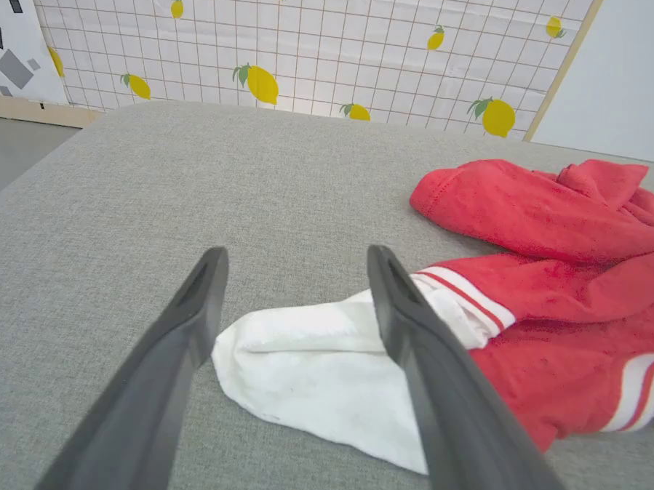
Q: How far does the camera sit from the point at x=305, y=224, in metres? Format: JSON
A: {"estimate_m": 0.254}
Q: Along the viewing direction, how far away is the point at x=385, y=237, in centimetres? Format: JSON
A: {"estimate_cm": 25.4}
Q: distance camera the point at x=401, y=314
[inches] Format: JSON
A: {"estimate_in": 3.2}
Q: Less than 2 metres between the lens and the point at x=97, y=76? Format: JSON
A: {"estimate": true}
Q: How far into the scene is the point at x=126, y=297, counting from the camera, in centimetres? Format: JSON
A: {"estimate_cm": 19.3}
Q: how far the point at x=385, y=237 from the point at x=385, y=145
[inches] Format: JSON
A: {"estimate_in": 5.8}
